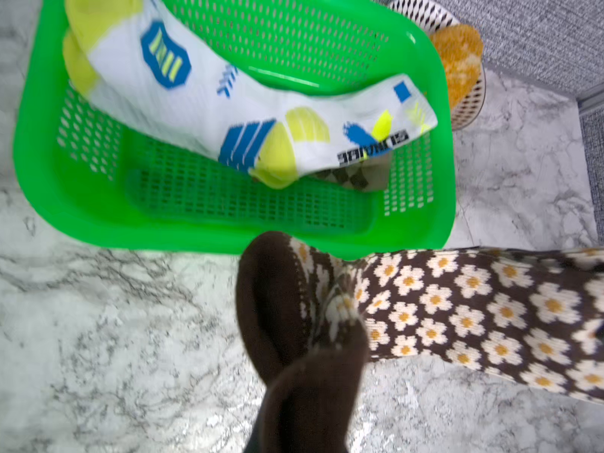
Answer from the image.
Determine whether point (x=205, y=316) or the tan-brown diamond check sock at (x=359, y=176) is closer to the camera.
point (x=205, y=316)
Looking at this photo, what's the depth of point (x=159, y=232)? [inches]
7.0 inches
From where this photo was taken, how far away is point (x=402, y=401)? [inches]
12.9 inches
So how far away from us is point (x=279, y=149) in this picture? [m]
0.251 meters
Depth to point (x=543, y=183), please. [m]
0.493 meters
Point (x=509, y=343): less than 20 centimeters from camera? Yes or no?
yes
